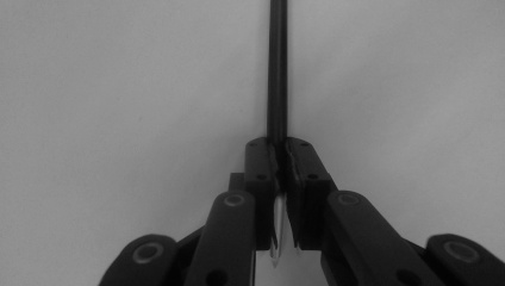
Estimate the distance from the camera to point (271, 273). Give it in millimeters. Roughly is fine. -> 122
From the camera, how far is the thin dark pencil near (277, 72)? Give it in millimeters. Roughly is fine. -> 107
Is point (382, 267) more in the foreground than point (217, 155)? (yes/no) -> yes
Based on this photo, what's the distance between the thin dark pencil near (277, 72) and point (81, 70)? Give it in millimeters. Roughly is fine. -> 80
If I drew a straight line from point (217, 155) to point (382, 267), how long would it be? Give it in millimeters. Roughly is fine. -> 78
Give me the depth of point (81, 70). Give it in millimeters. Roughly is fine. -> 104
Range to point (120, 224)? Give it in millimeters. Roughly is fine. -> 113
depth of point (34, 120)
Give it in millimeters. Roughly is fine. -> 105
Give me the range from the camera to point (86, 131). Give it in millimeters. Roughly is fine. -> 107
